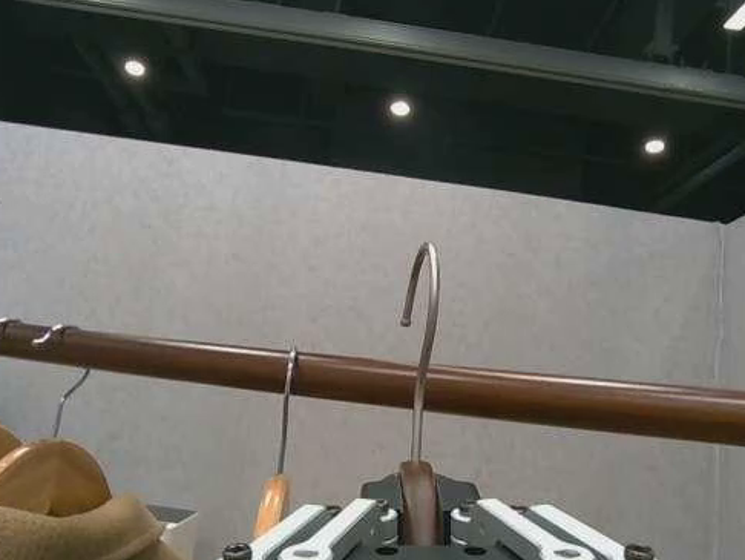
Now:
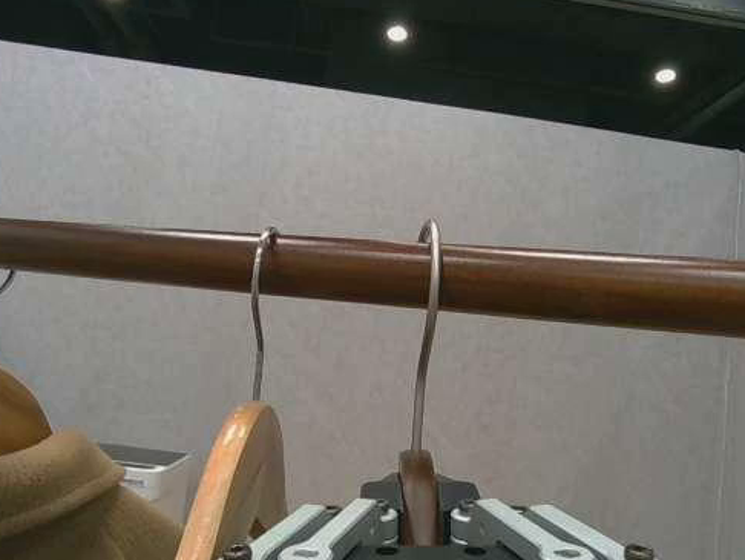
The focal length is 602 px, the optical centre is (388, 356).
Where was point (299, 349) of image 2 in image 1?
[305, 409]
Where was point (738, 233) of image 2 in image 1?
[722, 299]
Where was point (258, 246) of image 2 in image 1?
[289, 361]
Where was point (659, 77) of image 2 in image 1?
[649, 148]
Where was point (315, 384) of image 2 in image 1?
[319, 443]
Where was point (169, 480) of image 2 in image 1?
[179, 537]
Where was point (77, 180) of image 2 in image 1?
[100, 251]
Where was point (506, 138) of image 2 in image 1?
[500, 212]
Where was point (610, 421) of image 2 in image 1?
[606, 479]
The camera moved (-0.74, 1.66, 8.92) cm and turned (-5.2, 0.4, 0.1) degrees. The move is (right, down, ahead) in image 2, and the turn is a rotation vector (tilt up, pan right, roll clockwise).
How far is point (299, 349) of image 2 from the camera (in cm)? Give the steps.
Same point in image 1: (305, 409)
Lens distortion: small
Corrected for the turn = (305, 409) rotated by (5.2, -0.4, -0.1) degrees = (301, 354)
Disparity in y = 354 − 349 = 5 px, too small to triangulate
Depth ≈ 181.5 cm
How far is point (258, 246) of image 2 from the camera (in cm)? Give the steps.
Same point in image 1: (289, 361)
Lens distortion: small
Corrected for the turn = (289, 361) rotated by (5.2, -0.4, -0.1) degrees = (284, 306)
Disparity in y = 306 − 246 = 60 px
Pixels from centre = 306 − 356 = -50 px
Depth = (focal length × move down − pixels from centre × move ahead) / disparity = (602 × 1.66 − (-50) × 8.92) / 60 = (999.32 − (-446)) / 60 = 1445.32 / 60 = 24.1 cm
